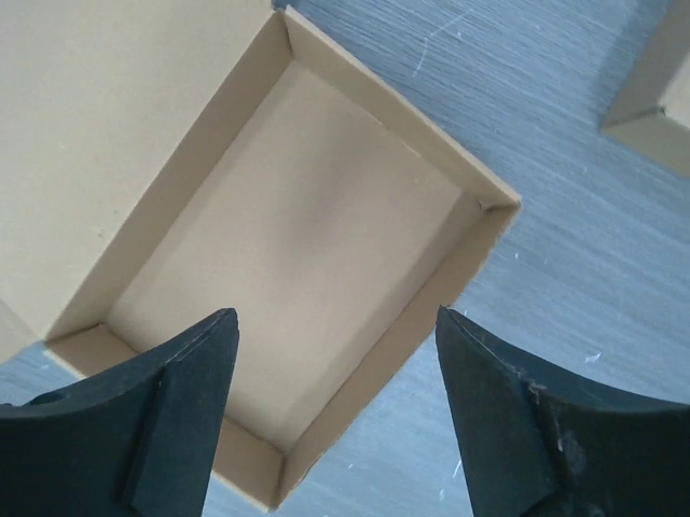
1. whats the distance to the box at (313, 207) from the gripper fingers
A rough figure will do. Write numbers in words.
Eighteen centimetres.
